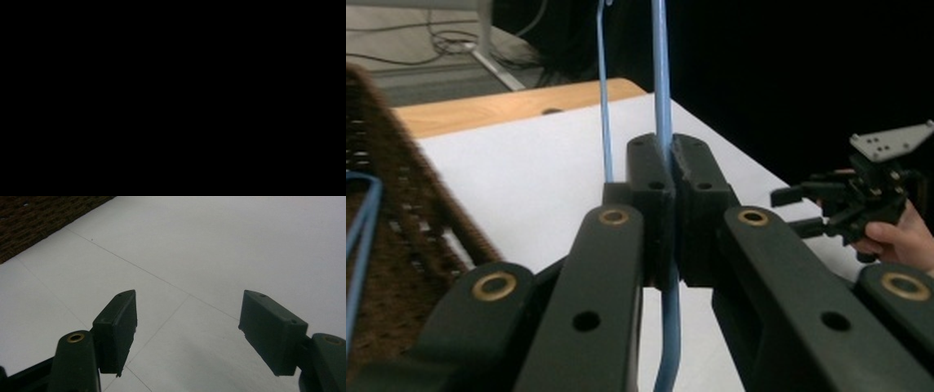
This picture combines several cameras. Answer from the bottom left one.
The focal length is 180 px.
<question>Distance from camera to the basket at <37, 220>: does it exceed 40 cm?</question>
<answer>no</answer>
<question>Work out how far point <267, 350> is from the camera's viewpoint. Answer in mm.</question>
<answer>~77 mm</answer>
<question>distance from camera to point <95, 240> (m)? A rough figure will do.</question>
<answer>~0.28 m</answer>
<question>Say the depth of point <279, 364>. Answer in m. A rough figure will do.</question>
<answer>~0.07 m</answer>
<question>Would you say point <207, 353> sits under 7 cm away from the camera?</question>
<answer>no</answer>
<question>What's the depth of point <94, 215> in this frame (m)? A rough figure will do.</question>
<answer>~0.33 m</answer>
